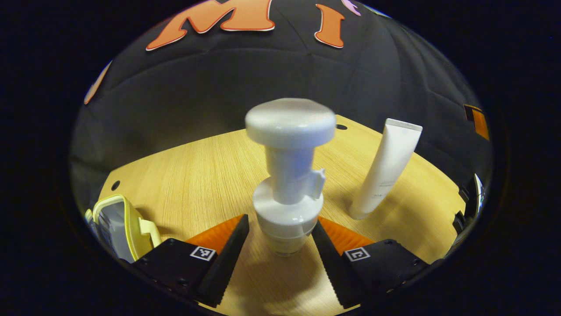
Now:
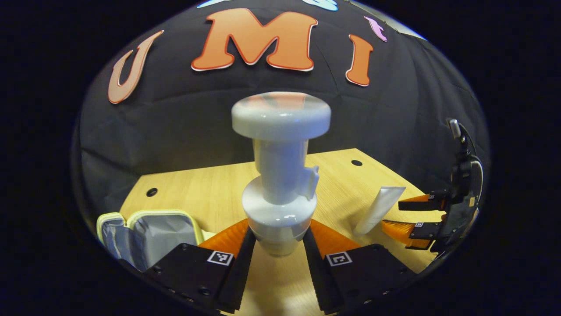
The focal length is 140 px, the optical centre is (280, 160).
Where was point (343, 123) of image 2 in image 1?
[318, 84]
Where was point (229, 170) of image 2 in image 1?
[188, 149]
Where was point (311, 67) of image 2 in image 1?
[272, 27]
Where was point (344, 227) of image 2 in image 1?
[334, 205]
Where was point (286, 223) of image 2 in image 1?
moved
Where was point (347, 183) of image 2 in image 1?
[331, 148]
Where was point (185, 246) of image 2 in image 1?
on the gripper
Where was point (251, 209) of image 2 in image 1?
moved
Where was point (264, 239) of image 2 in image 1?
on the gripper
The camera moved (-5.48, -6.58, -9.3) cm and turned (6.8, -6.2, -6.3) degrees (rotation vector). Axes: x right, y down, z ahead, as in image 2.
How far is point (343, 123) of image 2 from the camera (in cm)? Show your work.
In image 1: (318, 84)
Lens distortion: too large to triangulate
Depth: about 55.4 cm
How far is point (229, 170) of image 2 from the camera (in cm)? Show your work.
In image 1: (188, 149)
Lens distortion: too large to triangulate
Depth: about 50.3 cm
